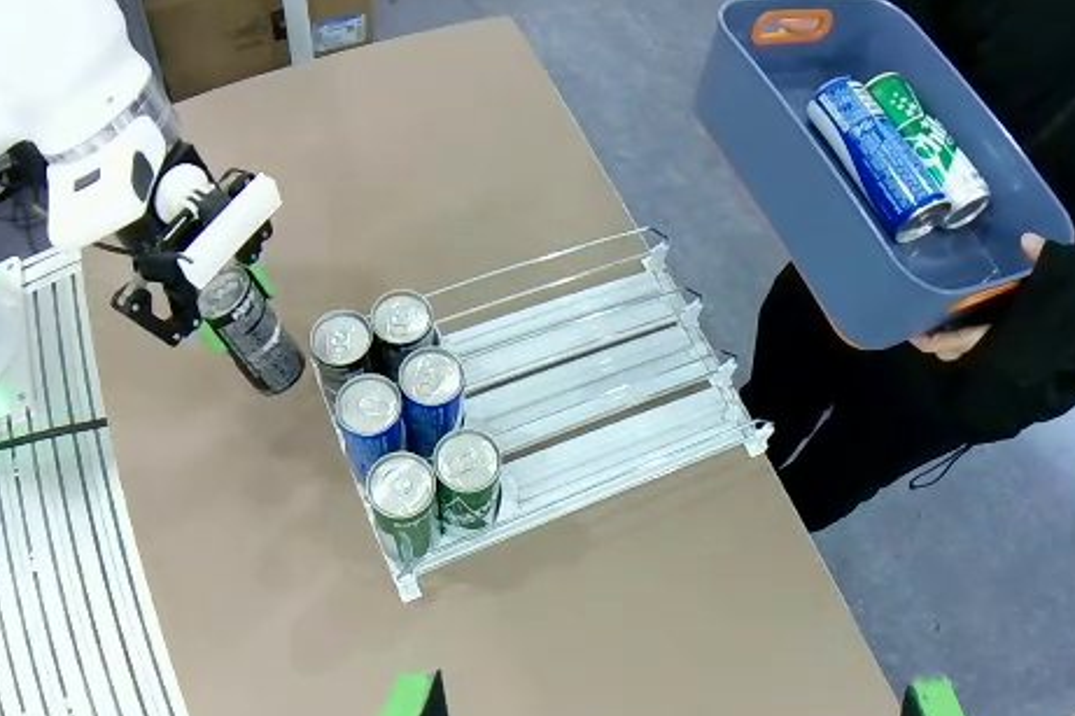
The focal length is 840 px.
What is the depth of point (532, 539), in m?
0.750
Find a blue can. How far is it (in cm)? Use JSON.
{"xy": [367, 406], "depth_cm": 61.5}
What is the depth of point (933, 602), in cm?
182.6
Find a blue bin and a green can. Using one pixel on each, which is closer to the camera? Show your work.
Blue bin: pixel (884, 292), depth ~ 54.2 cm
Green can: pixel (397, 483), depth ~ 59.8 cm
Depths: 54.2 < 59.8
Closer: blue bin
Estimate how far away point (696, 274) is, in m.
1.990
